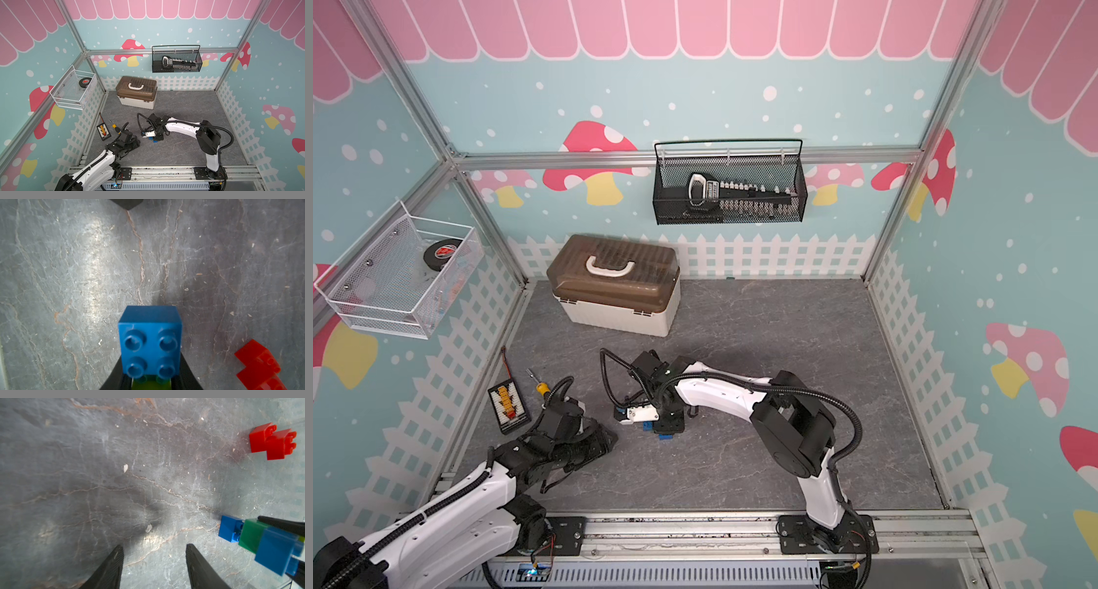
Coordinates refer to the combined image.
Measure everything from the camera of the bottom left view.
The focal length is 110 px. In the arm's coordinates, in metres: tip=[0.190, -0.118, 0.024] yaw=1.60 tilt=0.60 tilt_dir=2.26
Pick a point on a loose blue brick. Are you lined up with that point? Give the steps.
Loose blue brick: at (230, 528)
Where the gripper would land if lowered straight down: (146, 542)
Offset right in the image ~ 0.130 m
Offset up in the image ~ -0.009 m, ignoring height (the point only appears above the landing spot because of the viewpoint)
Image right, in the arm's axes = (cos(yaw), sin(yaw)) = (cos(1.60), sin(1.60)) = (-0.029, 1.000)
Image up, in the arm's axes = (-sin(yaw), cos(yaw)) = (-1.000, -0.029)
Move = offset right * image right + offset up * image up = 0.130 * (-0.029, 1.000) + (-0.009) * (-1.000, -0.029) = (0.005, 0.130) m
Target = tip + move = (0.190, -0.118) + (0.005, 0.130) = (0.195, 0.012) m
Distance to move = sqrt(0.005**2 + 0.130**2) = 0.130 m
Lined up (within 0.02 m)? 0.130 >= 0.02, so no
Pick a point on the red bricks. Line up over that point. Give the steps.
Red bricks: at (272, 440)
Where the gripper would land if lowered straight down: (146, 542)
Offset right in the image ~ 0.198 m
Offset up in the image ~ 0.112 m
Image right, in the arm's axes = (cos(yaw), sin(yaw)) = (cos(1.60), sin(1.60)) = (-0.029, 1.000)
Image up, in the arm's axes = (-sin(yaw), cos(yaw)) = (-1.000, -0.029)
Move = offset right * image right + offset up * image up = 0.198 * (-0.029, 1.000) + 0.112 * (-1.000, -0.029) = (-0.118, 0.195) m
Target = tip + move = (0.190, -0.118) + (-0.118, 0.195) = (0.072, 0.077) m
Distance to move = sqrt((-0.118)**2 + 0.195**2) = 0.228 m
Lined up already (within 0.02 m)? 0.228 >= 0.02, so no
